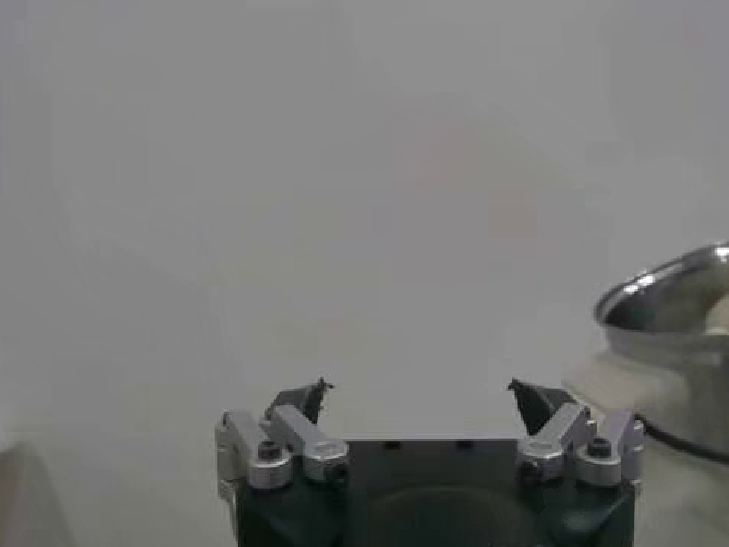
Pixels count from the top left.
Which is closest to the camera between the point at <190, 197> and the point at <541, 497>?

point at <541, 497>

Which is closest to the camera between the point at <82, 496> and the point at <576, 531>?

point at <576, 531>

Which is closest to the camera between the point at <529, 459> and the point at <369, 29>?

point at <529, 459>

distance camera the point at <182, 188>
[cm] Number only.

62.8

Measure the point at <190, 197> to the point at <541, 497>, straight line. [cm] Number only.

57.8

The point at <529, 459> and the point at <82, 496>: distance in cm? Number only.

70.8

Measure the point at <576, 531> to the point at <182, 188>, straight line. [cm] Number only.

59.9

